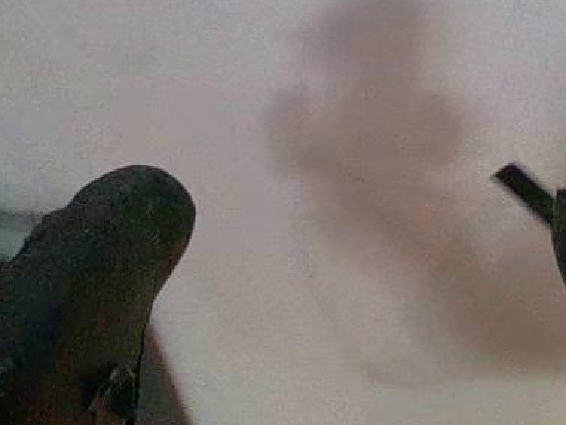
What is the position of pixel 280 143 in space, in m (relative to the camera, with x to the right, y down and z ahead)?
(-0.002, -0.044, 0.379)

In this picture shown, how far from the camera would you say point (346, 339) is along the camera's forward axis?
0.500 meters

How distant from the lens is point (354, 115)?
34.9 centimetres

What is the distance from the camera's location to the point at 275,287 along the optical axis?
482mm

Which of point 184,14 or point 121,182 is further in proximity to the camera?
point 184,14

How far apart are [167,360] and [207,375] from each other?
0.136 feet

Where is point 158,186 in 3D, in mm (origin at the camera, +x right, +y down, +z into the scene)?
(-19, -4, 96)

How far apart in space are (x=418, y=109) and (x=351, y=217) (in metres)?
0.100

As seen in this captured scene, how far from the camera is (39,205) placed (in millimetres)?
494

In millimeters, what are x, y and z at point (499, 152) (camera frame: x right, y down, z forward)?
(123, -34, 335)

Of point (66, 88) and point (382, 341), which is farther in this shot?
point (382, 341)

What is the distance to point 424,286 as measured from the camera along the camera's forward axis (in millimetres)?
427

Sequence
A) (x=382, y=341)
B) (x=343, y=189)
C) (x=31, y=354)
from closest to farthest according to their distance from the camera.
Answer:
(x=31, y=354), (x=343, y=189), (x=382, y=341)

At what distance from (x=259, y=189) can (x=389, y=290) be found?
0.398 ft

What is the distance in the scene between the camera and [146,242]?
0.086m

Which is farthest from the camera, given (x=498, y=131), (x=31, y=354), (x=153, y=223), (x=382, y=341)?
(x=382, y=341)

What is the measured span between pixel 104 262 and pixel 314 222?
0.346 m

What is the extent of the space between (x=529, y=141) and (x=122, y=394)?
0.974ft

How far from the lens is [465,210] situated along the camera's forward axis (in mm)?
370

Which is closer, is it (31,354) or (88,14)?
(31,354)

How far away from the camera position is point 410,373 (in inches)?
19.89

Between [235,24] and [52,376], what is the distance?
0.288 meters

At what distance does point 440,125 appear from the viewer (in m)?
0.336
